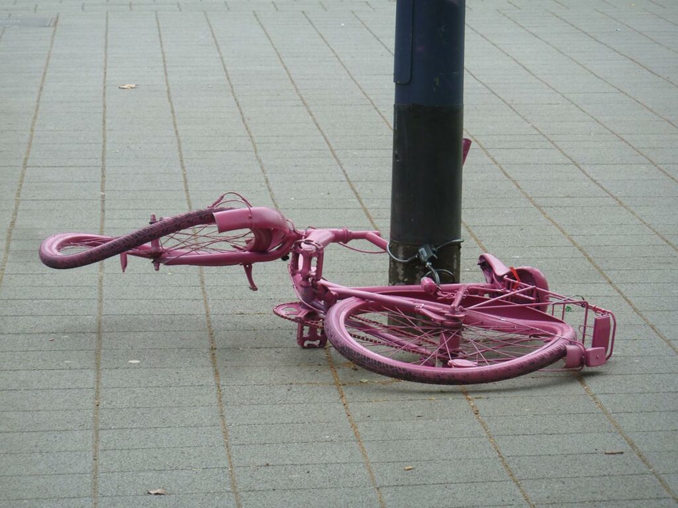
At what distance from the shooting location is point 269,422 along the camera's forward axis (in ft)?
15.7

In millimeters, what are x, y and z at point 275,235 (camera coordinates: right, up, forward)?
(-335, 100, 5652)

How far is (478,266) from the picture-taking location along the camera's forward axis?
6891 millimetres

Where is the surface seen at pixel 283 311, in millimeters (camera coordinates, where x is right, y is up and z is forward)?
(-295, -305, 5625)

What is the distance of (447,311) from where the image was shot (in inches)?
207

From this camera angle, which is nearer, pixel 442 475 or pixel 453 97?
pixel 442 475

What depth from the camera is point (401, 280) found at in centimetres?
599

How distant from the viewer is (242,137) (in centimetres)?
970

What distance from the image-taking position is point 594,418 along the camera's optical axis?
4859 millimetres

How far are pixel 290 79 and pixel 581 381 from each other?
280 inches

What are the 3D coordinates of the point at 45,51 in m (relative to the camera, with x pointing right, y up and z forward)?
(-3.51, 2.42, 12.75)

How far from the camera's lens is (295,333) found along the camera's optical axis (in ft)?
19.2

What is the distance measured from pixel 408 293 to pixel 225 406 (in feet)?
4.00

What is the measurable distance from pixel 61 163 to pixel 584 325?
16.8 ft

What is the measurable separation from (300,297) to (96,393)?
115cm

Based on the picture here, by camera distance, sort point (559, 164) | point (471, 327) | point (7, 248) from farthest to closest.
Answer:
point (559, 164), point (7, 248), point (471, 327)

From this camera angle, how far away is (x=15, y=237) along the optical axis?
7227 mm

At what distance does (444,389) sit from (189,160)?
453 cm

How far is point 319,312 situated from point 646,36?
9.91 meters

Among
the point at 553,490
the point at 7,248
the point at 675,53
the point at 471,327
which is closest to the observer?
the point at 553,490

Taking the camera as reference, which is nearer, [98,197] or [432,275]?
[432,275]

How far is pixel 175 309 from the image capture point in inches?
241

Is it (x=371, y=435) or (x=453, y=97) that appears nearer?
(x=371, y=435)
